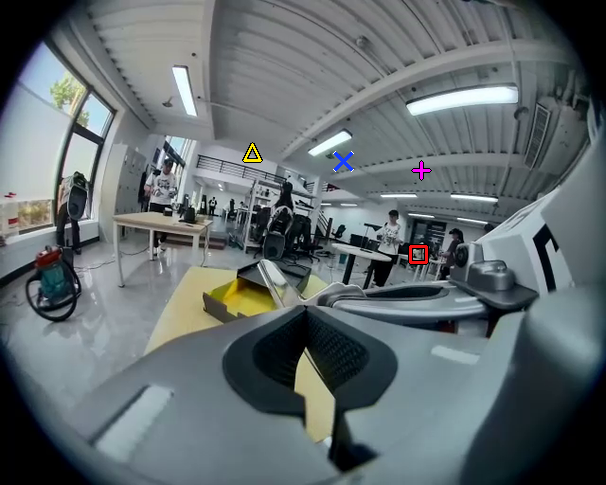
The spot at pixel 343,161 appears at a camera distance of 11.70 metres.
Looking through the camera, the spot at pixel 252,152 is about 10.76 metres away.
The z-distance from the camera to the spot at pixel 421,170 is 9.42 metres.
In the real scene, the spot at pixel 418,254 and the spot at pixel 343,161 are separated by 10.39 metres, point to point.
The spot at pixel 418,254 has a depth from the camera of 10.28 metres.
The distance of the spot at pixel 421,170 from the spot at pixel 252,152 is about 14.47 metres.
